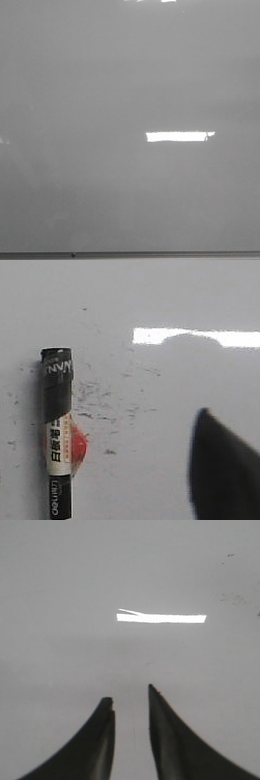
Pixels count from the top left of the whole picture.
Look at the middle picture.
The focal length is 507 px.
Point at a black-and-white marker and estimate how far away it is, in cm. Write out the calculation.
Position in the image: (57, 444)
Edge pixels: (46, 457), (71, 456)
Apparent size = sqrt((71 - 46)**2 + (457 - 456)**2) = 25 px
Physical size ~ 1.6 cm
Distance = focal length * physical size / apparent size = 507 * 1.6 / 25 = 32.4 cm
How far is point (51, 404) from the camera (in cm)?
32.4
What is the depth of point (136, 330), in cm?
35.3
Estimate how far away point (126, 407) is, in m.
0.351
